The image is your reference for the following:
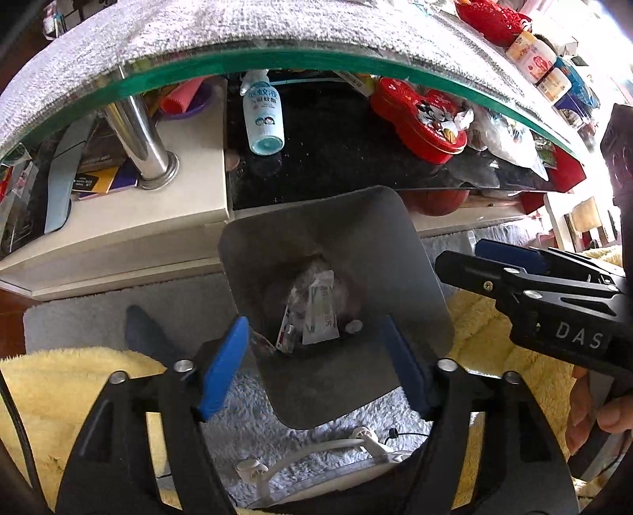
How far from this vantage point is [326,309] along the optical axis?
0.673 ft

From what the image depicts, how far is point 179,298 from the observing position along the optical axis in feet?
1.243

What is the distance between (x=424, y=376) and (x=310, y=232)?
166 millimetres

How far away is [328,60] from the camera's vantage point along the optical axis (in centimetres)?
8.5

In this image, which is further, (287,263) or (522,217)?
(522,217)

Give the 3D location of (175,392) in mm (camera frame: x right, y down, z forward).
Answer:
(-45, 44, 58)

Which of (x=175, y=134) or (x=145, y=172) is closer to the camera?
(x=145, y=172)

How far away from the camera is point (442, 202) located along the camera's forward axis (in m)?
0.379

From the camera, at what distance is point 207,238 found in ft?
0.885

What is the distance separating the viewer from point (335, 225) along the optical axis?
0.742 feet

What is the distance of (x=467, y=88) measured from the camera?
10.4 cm

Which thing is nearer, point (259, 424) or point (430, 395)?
point (430, 395)

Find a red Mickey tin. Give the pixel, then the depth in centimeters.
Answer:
(423, 118), 26.8 centimeters

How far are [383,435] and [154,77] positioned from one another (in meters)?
0.573

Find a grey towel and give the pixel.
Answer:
(190, 35)

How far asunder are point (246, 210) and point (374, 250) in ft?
0.435

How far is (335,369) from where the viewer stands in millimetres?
190

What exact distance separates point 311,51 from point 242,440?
1.662 ft

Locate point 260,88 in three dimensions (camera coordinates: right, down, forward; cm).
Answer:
(-6.7, -19.4, 23.2)

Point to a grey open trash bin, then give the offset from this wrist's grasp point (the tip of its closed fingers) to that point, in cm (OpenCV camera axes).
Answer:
(379, 237), offset (6.1, -5.2, 10.2)
